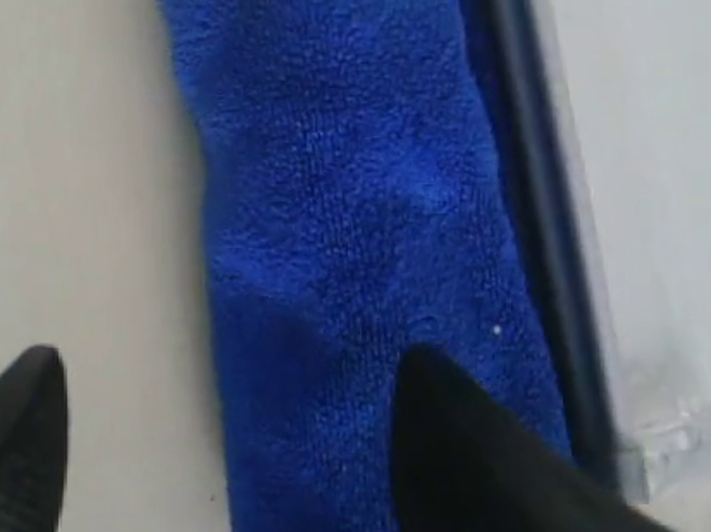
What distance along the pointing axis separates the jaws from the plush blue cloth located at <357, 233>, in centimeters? roughly 4.1 centimeters
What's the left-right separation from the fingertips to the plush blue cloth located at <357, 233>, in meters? 0.023 meters to the right
